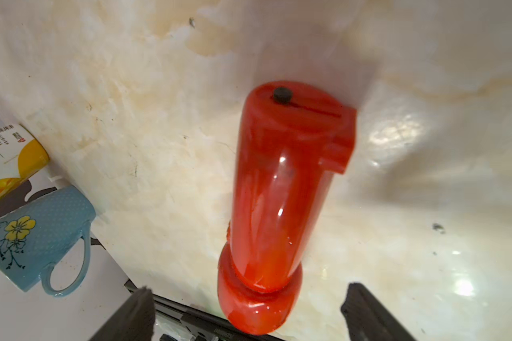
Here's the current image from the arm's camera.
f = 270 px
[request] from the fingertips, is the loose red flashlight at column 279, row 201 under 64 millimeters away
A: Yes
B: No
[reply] A
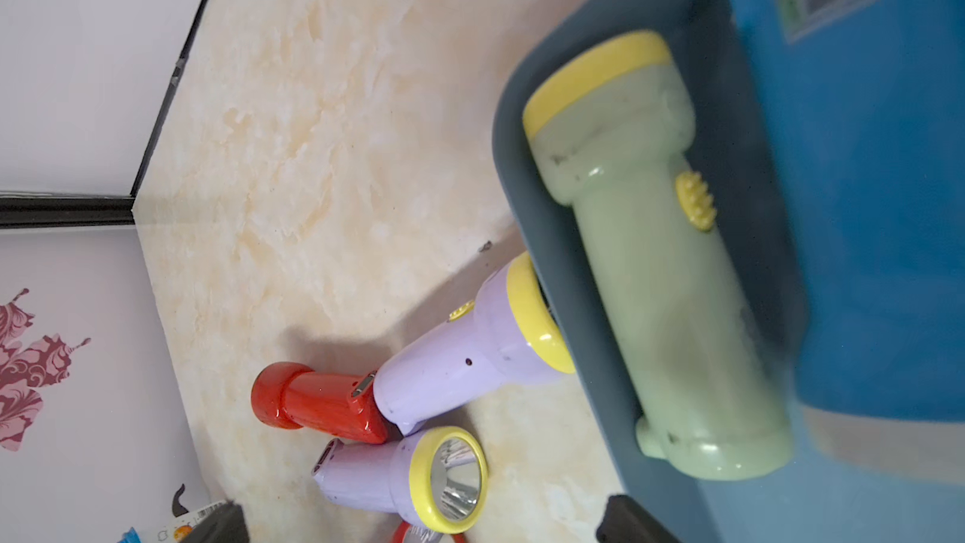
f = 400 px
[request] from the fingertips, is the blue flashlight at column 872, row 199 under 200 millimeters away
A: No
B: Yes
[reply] B
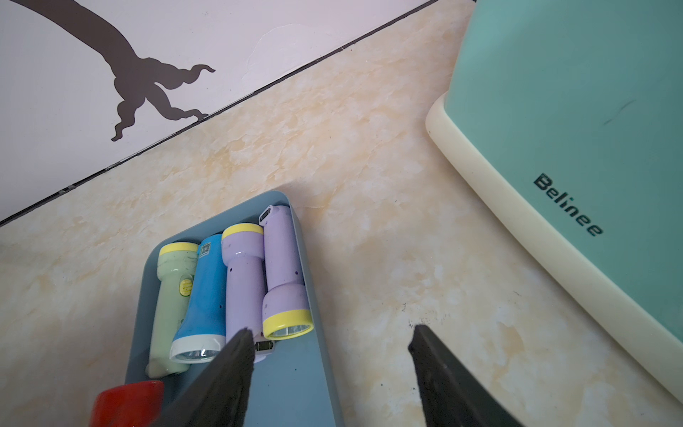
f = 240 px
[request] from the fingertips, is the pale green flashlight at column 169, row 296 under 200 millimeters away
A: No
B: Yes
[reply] A
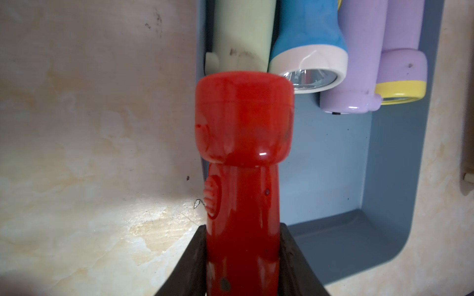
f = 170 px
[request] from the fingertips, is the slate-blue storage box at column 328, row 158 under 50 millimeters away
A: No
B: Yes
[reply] A
